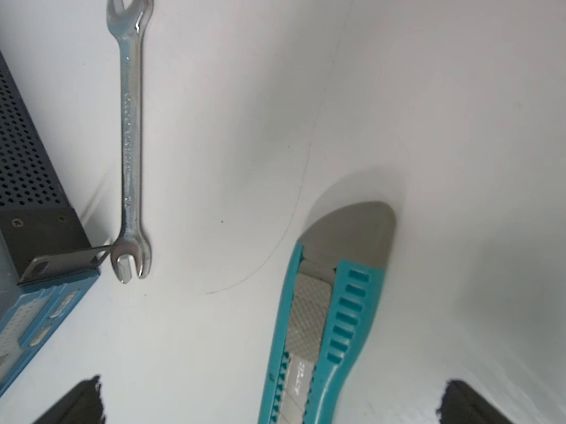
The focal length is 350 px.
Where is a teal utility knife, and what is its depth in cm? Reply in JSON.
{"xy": [334, 276], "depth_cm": 12.3}
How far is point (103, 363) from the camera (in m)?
0.212
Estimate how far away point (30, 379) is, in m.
0.255
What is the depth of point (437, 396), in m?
0.120
